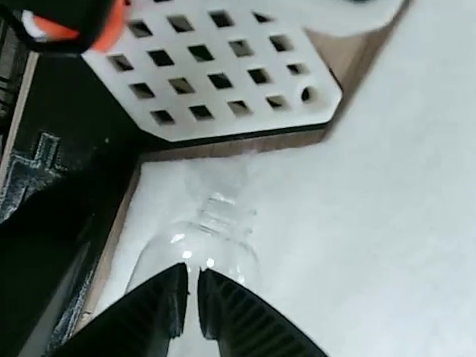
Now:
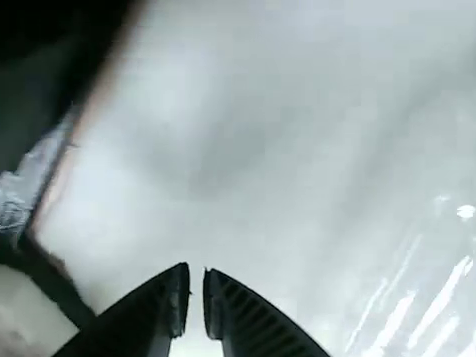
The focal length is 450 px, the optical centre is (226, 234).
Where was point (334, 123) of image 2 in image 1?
[320, 240]
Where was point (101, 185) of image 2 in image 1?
hidden
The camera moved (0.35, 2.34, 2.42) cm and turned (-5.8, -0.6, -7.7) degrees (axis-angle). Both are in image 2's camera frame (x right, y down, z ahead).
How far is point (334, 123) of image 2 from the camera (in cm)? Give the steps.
In image 1: (320, 240)
Lens distortion: small
Corrected for the turn = (320, 240) rotated by (5.8, 0.6, 7.7) degrees = (327, 207)
Disparity in y = 207 - 123 = 84 px
Pixels from centre = 207 - 234 = -27 px
Depth = (focal length * move down - pixels from centre * move ahead) / disparity = (450 * 2.34 - (-27) * 2.42) / 84 = (1053 - (-65.34)) / 84 = 1118.34 / 84 = 13.3 cm
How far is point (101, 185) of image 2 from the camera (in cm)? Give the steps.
In image 1: hidden, so can't triangulate
Depth ≈ 15.1 cm
